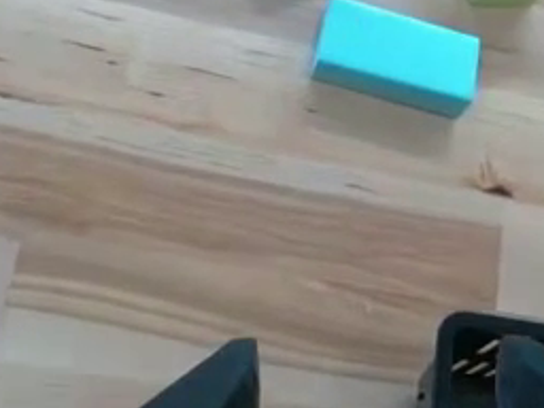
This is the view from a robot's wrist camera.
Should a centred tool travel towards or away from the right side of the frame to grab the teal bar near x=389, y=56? towards
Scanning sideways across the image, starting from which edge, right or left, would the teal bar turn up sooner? right
